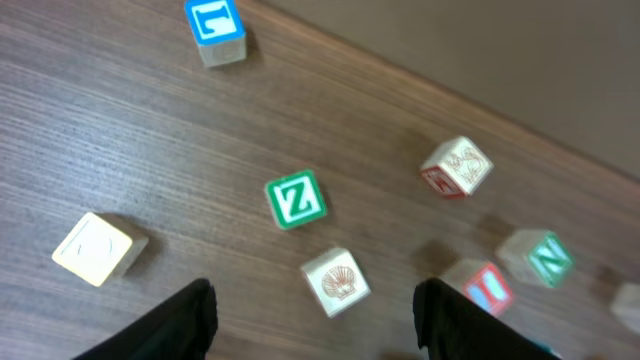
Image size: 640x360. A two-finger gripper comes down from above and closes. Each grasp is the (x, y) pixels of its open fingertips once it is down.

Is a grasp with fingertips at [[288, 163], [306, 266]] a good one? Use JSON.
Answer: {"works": false, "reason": "blocked"}

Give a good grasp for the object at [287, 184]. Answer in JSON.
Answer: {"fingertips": [[256, 214], [328, 188]]}

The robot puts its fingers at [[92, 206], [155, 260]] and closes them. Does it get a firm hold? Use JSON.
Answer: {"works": true}

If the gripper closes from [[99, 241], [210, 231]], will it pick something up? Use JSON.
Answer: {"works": false, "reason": "finger_hits_object"}

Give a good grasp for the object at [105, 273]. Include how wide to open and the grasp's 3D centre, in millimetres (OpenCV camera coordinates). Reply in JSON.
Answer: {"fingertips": [[50, 224], [169, 269]], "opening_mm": 75, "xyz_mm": [-129, 41, 198]}

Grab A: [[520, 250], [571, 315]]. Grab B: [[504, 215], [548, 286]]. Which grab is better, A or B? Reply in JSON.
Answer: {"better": "B", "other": "finger_hits_object"}

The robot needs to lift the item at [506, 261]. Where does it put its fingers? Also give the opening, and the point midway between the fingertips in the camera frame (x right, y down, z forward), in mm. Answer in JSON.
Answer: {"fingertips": [[499, 213], [545, 297]], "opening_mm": 74, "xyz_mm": [156, 58, 249]}

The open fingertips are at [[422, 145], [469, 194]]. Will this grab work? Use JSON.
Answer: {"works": true}

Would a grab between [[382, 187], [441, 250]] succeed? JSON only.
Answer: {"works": false, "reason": "misses"}

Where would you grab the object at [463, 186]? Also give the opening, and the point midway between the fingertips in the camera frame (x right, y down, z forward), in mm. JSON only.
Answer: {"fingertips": [[409, 141], [479, 199]], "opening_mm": 71, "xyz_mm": [95, -8, 247]}

